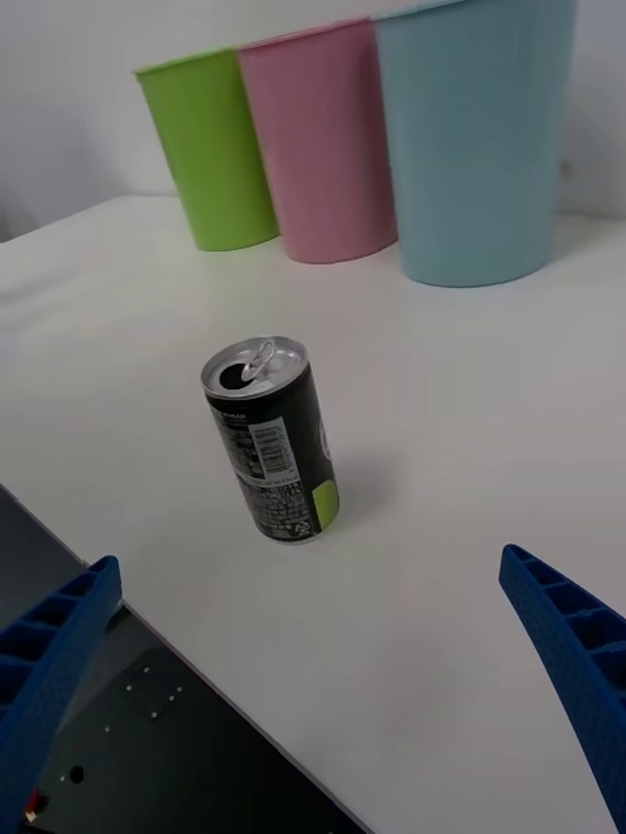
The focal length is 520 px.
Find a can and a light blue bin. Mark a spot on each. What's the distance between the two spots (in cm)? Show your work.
Can: at (266, 407), depth ≈ 22.6 cm
Light blue bin: at (472, 117), depth ≈ 40.3 cm
Offset across the image ≈ 27.8 cm
Depth offset = 40.3 - 22.6 = 17.7 cm
Distance = √(offset across the image² + depth offset²) = √(27.8² + 17.7²) = 33.0 cm
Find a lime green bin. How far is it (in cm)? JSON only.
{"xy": [202, 120], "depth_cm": 61.1}
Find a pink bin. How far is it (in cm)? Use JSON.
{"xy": [318, 114], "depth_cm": 50.6}
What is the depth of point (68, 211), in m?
1.33
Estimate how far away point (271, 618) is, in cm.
25.1
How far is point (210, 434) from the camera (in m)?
0.38
